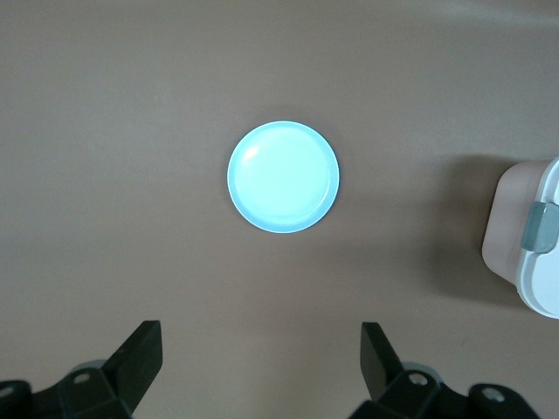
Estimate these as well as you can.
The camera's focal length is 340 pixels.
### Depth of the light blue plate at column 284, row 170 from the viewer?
57.6 cm.

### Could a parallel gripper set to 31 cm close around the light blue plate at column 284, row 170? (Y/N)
Y.

